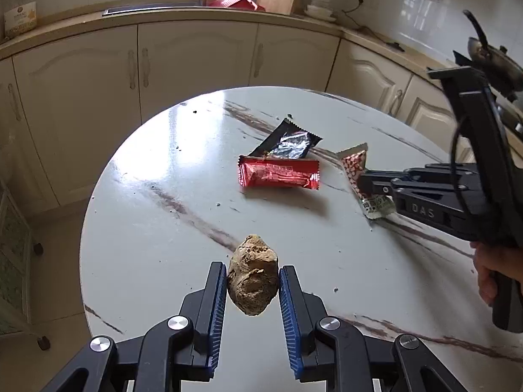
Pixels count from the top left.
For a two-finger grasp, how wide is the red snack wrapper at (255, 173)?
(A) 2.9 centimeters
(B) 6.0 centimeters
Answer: A
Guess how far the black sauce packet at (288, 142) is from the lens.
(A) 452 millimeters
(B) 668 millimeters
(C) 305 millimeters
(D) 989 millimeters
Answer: C
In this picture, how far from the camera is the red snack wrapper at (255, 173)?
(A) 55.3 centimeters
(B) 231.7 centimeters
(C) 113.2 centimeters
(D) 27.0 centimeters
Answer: D
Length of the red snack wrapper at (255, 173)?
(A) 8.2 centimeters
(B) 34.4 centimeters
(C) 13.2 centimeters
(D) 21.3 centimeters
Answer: A
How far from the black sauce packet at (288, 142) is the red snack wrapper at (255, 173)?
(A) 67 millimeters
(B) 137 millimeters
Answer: A
